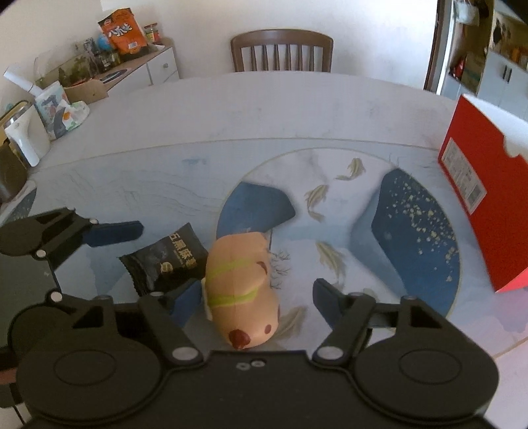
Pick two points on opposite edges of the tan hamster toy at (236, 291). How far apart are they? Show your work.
Real span ≈ 3.8 cm
Opposite edges: (205, 297), (270, 285)
Apparent span = sqrt((270 - 205)^2 + (297 - 285)^2) = 66 px
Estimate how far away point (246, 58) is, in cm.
94.8
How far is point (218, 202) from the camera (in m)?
0.25
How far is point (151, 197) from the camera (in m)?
0.26
